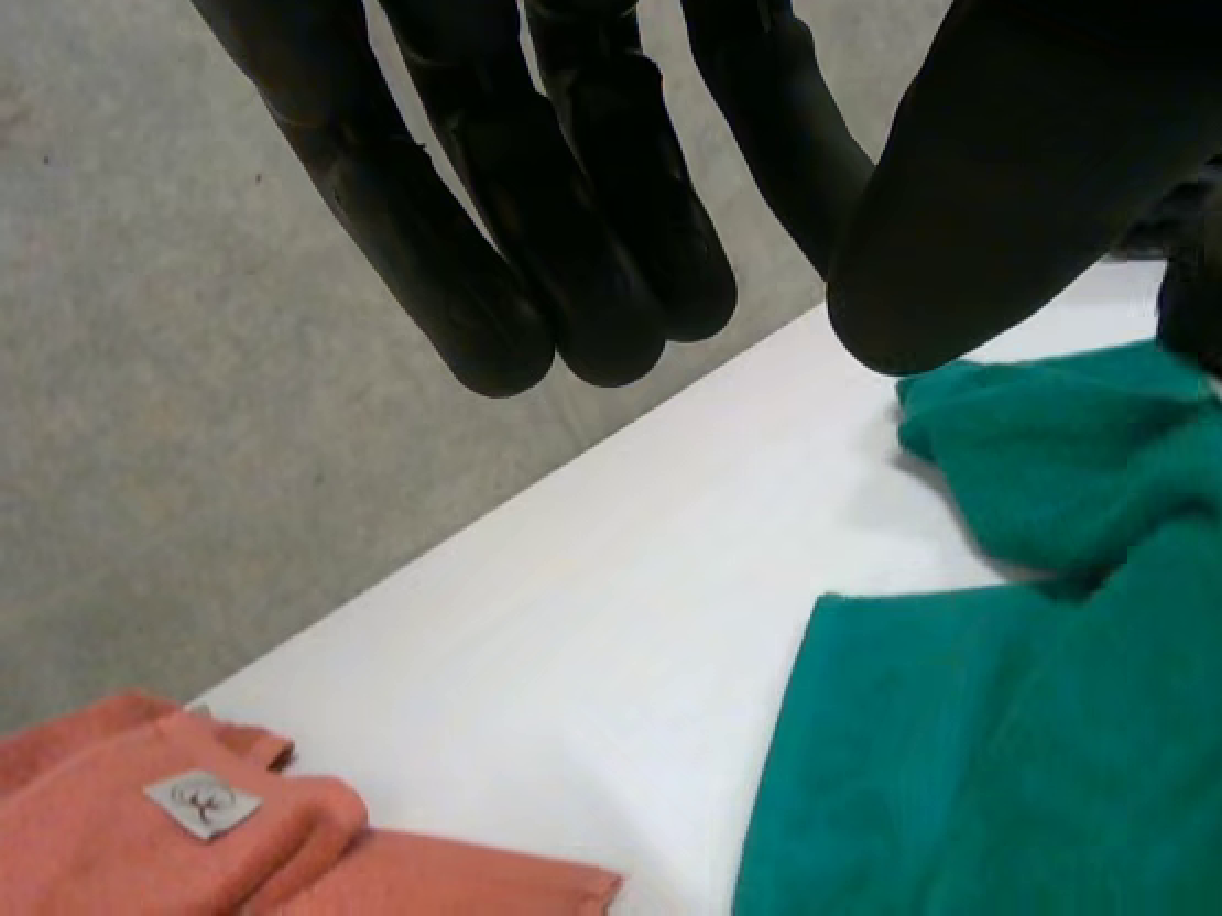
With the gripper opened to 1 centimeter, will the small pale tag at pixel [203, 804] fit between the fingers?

no

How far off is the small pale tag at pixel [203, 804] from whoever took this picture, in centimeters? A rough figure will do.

Depth: 43 centimeters.

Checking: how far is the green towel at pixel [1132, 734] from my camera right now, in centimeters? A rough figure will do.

The green towel at pixel [1132, 734] sits about 32 centimeters away.

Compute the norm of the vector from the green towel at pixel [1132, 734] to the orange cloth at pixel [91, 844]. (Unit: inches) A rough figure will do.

roughly 18 inches

